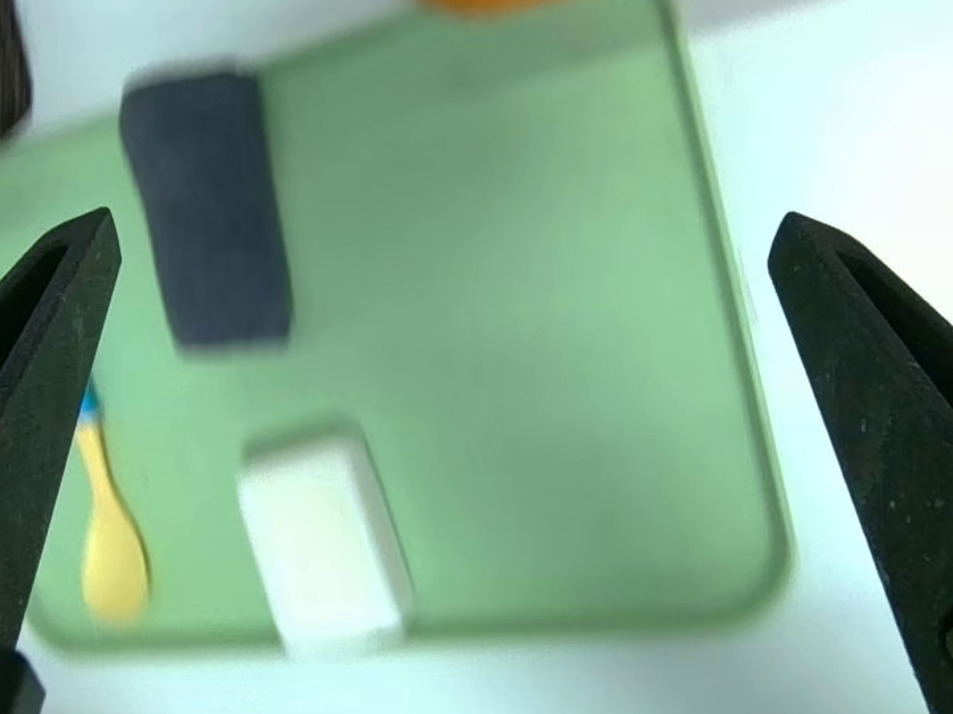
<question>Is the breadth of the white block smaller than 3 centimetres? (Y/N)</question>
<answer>N.</answer>
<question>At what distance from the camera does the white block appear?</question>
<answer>37.0 centimetres.</answer>
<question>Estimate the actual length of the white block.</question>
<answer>9.2 centimetres.</answer>
